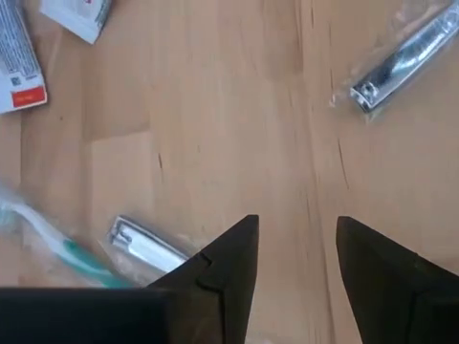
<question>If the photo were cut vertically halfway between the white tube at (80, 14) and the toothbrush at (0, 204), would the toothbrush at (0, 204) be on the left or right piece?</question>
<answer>Left</answer>
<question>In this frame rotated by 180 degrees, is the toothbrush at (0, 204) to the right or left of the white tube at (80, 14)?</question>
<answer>Right</answer>
